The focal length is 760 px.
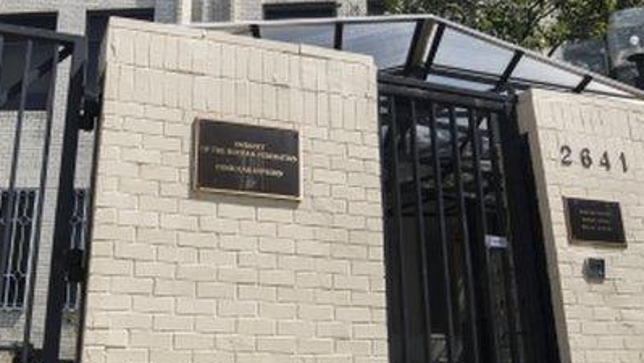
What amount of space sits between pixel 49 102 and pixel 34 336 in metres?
10.3

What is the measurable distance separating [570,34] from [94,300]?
981 cm

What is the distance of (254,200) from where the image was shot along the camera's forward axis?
4.40 meters

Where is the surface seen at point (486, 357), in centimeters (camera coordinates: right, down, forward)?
(112, 122, 571)

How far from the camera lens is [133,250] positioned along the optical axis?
13.1 feet

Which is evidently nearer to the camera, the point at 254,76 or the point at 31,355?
the point at 31,355

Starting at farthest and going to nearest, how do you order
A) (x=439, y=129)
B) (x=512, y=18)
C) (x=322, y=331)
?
(x=512, y=18), (x=439, y=129), (x=322, y=331)

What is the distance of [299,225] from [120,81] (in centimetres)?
133

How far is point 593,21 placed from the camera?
11.9 m

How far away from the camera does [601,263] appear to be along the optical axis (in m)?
5.49

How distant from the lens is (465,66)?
713cm

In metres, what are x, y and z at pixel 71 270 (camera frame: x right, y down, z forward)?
(-1.32, 0.47, 3.92)

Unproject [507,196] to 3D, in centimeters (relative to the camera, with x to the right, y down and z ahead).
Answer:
(127, 8, 559)

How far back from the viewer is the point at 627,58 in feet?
27.8

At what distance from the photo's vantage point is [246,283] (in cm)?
425

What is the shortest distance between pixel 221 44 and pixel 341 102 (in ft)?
2.80

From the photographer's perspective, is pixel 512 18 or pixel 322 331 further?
pixel 512 18

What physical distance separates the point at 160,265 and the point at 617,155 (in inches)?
140

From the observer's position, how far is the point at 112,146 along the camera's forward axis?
4061 millimetres

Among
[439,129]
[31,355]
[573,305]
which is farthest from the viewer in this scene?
[439,129]

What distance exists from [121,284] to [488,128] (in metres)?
2.97

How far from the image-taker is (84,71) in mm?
4090

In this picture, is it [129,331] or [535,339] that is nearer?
[129,331]
